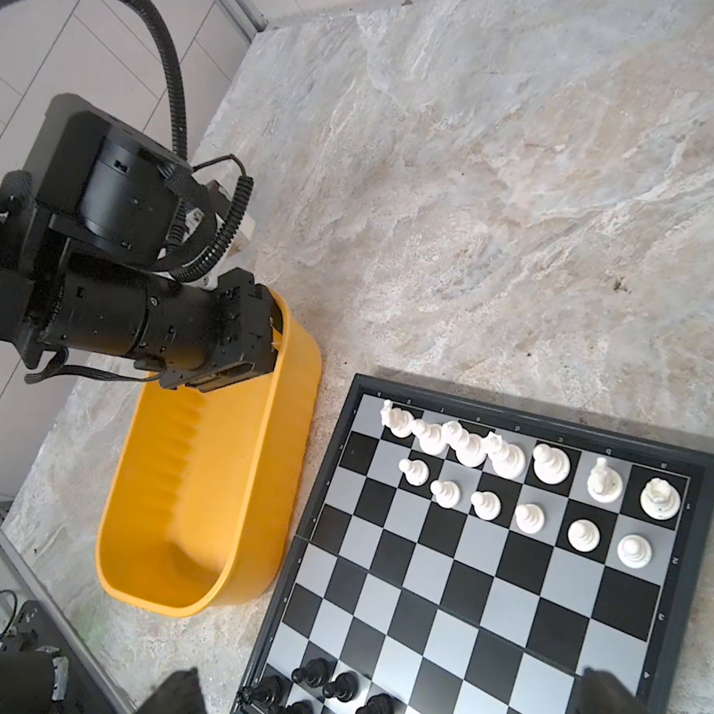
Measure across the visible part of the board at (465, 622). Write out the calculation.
Real size ≈ 25.3 cm
Edge pixels: (279, 578), (672, 671)
Apparent size = √((672 - 279)² + (671 - 578)²) = 404 px
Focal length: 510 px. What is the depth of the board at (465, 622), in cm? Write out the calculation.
Depth = focal length × real size / apparent size = 510 × 25.3 / 404 = 31.9 cm
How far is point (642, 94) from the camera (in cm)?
37.9
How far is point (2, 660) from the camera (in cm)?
44.3
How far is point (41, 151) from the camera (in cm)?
25.9
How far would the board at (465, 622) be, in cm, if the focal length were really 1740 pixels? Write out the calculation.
Depth = focal length × real size / apparent size = 1740 × 25.3 / 404 = 109.0 cm
